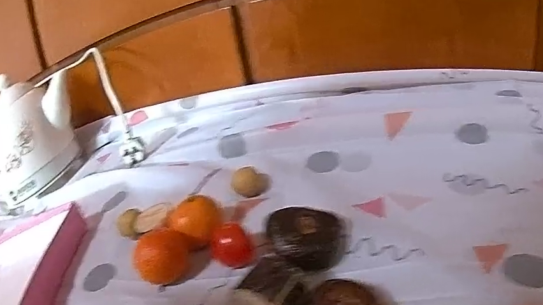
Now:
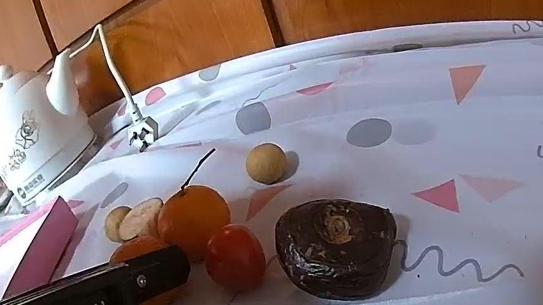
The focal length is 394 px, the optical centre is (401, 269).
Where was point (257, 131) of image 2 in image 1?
[235, 156]
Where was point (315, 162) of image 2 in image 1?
[283, 182]
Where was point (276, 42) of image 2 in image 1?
[246, 79]
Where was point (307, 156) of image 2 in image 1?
[277, 178]
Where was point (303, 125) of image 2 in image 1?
[272, 154]
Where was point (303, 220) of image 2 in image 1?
[282, 219]
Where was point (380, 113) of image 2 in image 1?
[331, 146]
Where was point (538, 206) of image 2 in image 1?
[439, 214]
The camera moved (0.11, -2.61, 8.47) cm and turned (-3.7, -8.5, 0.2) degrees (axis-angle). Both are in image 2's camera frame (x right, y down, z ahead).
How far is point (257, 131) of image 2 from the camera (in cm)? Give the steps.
Same point in image 1: (235, 156)
Lens distortion: too large to triangulate
Estimated depth ≈ 27.4 cm
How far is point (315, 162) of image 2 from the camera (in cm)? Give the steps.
Same point in image 1: (283, 182)
Lens distortion: too large to triangulate
Estimated depth ≈ 23.4 cm
